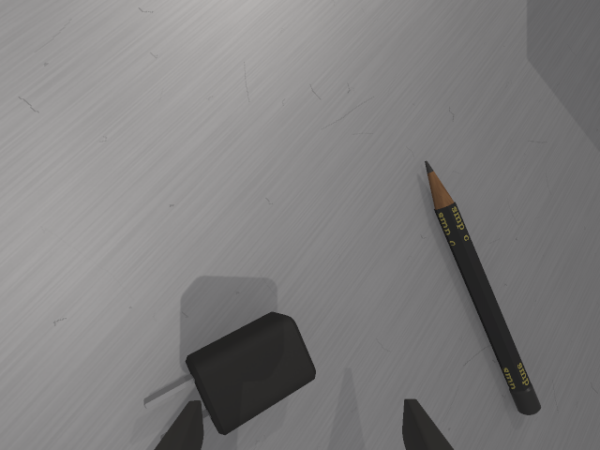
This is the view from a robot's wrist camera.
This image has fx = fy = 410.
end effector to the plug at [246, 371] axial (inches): 0.9
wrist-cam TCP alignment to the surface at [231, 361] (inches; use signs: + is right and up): -0.8, +0.0
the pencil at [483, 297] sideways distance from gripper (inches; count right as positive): +3.2
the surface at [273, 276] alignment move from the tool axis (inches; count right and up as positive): -0.4, +0.5
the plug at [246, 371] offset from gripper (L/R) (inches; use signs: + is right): -0.7
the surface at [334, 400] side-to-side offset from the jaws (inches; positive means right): +0.5
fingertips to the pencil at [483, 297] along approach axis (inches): 3.2
